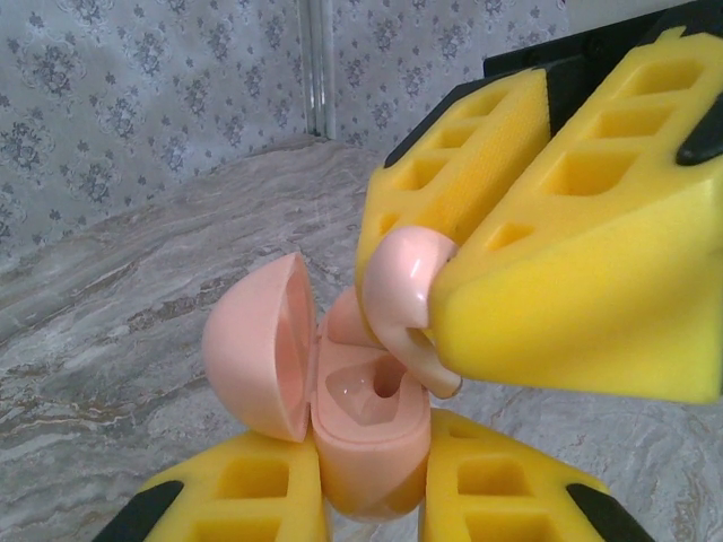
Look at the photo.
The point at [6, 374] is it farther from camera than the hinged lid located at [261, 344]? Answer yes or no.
yes

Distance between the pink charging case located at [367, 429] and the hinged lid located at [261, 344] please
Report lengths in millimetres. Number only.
21

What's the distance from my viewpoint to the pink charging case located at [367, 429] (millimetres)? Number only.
69

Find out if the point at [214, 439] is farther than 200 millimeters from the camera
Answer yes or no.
yes

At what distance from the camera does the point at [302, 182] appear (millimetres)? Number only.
630

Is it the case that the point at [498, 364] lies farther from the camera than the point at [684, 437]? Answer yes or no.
no

